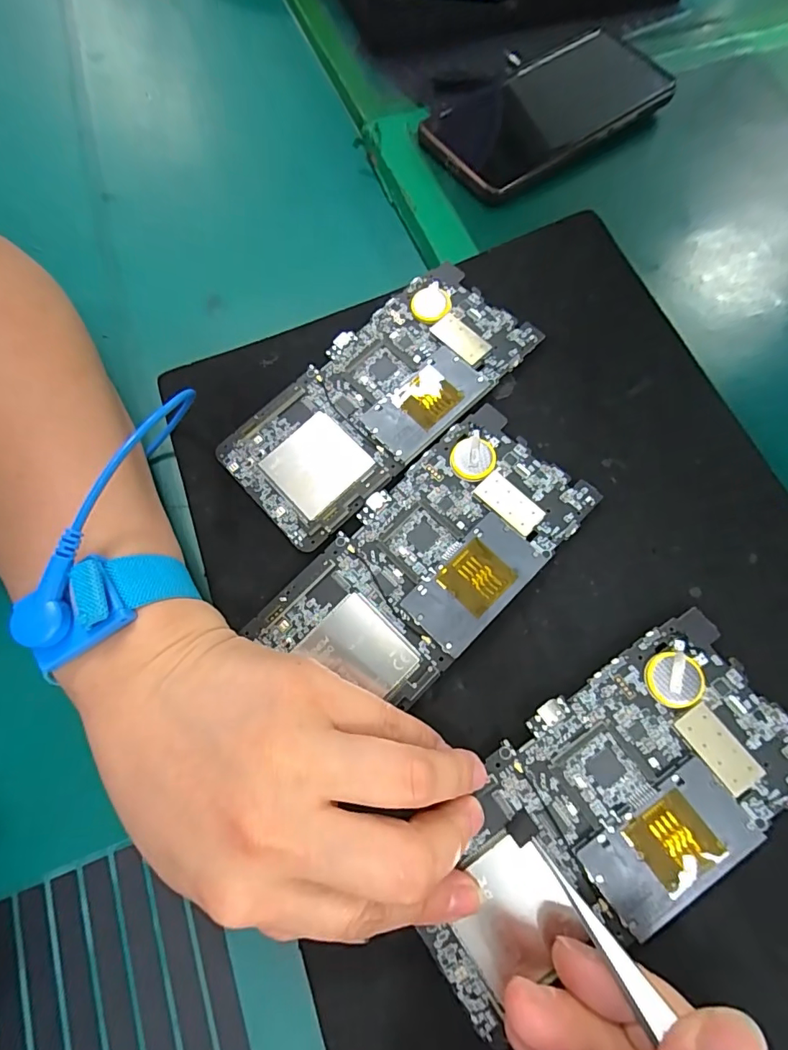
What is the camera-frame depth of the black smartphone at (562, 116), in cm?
30.5
